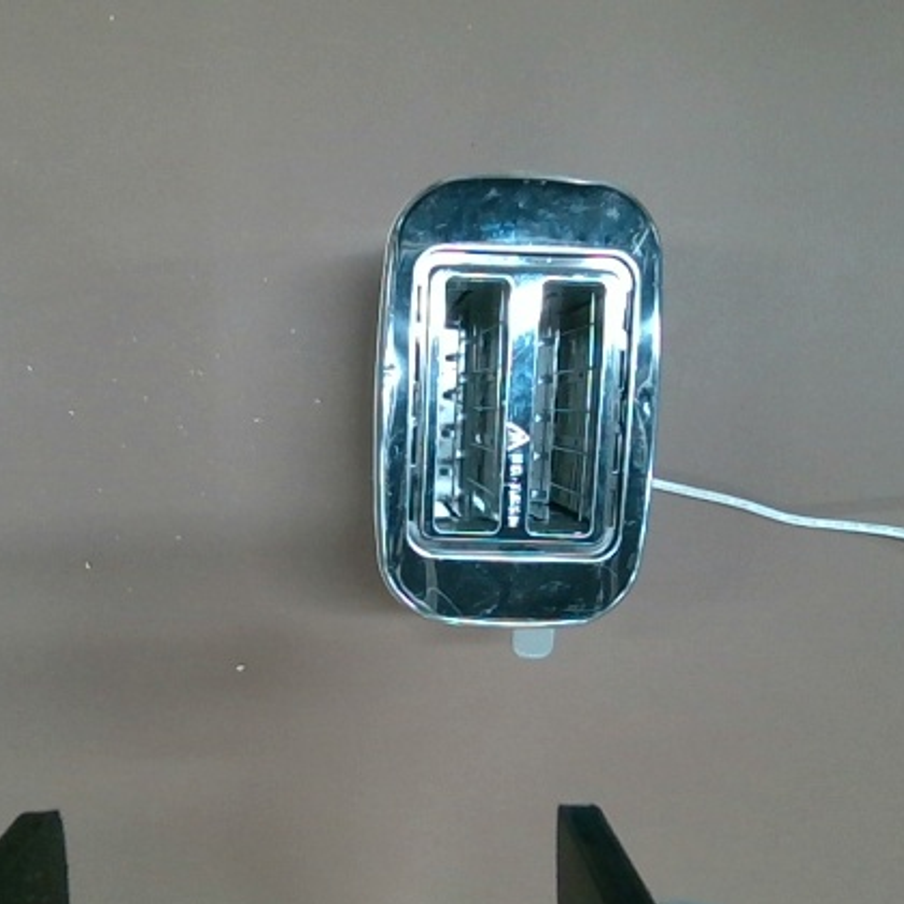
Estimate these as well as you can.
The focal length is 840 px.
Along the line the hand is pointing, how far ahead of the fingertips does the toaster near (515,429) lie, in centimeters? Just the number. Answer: 31.3
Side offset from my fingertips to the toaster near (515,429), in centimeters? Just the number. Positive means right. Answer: 9.7
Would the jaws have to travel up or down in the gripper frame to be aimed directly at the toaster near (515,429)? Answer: up
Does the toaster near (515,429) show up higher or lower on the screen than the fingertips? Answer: higher
